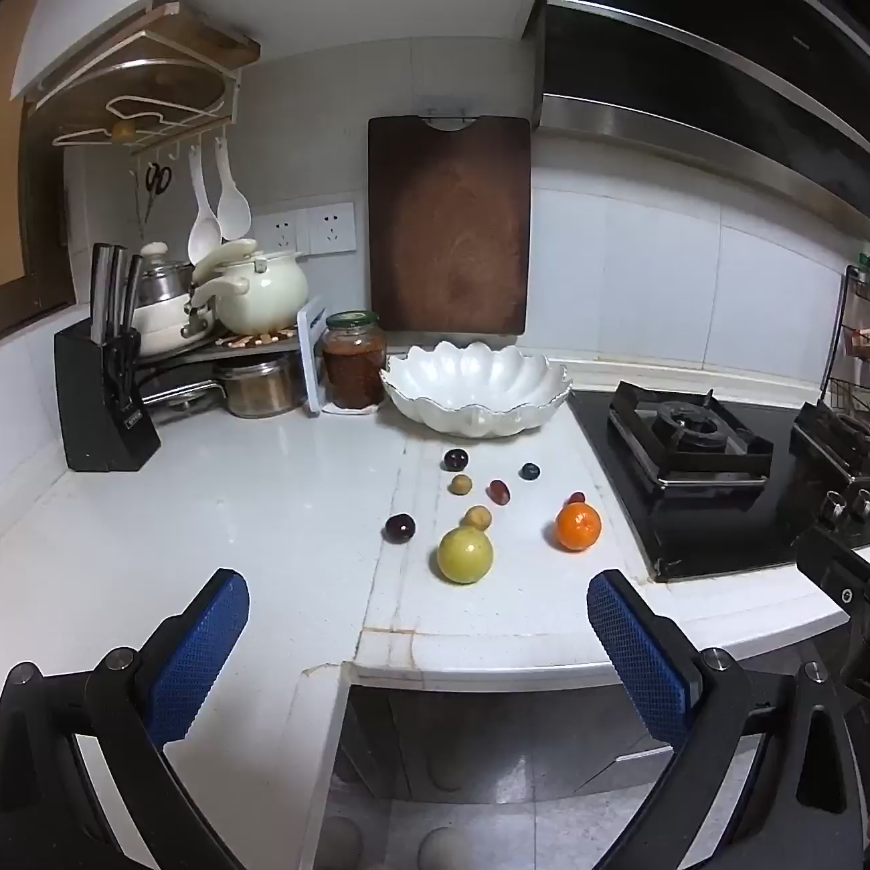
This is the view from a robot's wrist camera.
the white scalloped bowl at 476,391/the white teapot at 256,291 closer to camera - The white teapot
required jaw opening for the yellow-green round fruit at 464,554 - 1.8 inches
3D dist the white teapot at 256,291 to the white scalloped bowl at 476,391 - 15.2 inches
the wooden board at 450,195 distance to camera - 22.3 inches
